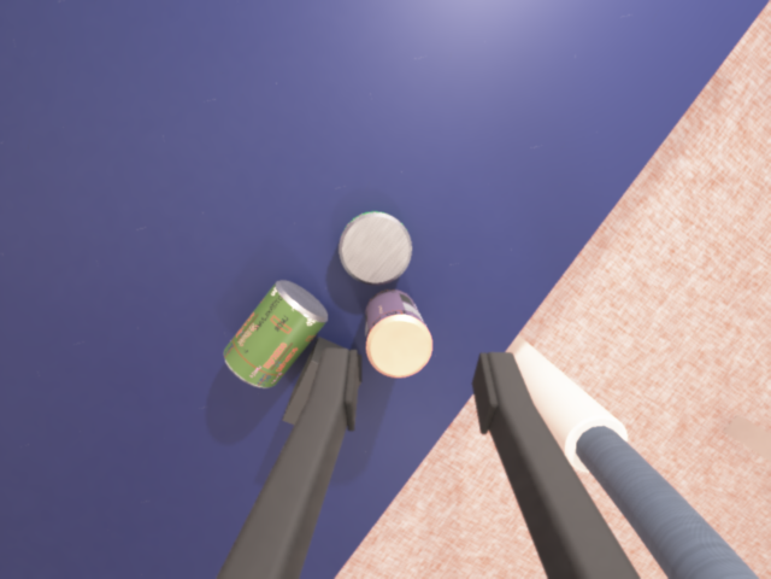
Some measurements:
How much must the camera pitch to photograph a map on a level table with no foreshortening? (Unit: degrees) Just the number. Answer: 13
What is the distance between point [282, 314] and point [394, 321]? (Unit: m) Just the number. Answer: 0.127
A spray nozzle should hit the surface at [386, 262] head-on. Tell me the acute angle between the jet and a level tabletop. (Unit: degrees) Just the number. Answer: 90
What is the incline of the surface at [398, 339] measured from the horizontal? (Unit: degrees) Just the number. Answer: 0
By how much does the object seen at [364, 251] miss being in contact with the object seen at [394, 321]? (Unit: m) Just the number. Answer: 0.013
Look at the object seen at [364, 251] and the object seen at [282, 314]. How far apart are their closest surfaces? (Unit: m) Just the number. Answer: 0.053
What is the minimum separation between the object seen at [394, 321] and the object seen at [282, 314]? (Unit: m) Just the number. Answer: 0.045
